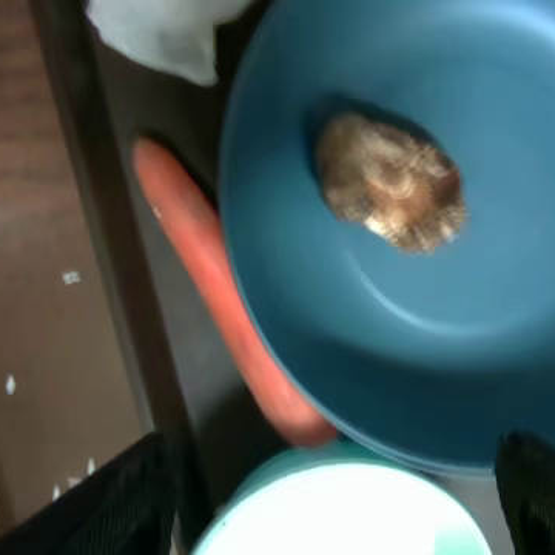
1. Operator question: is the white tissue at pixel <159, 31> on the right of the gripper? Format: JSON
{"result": false}
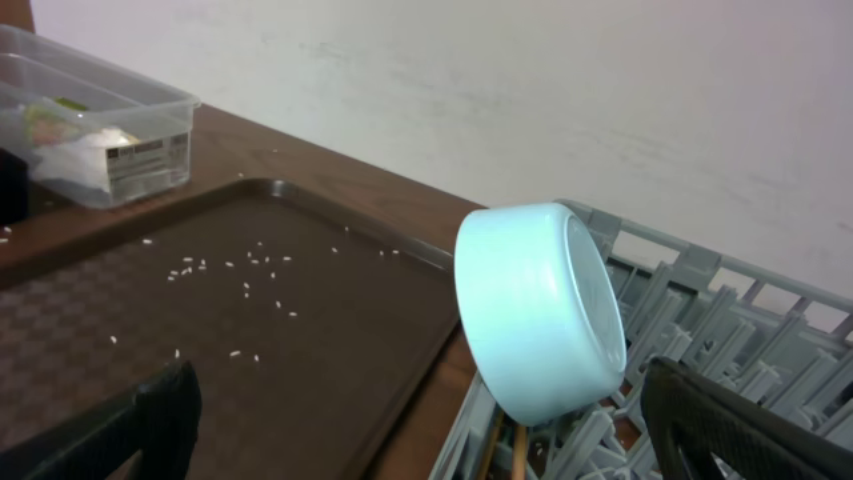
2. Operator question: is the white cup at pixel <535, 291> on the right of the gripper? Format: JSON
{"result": true}
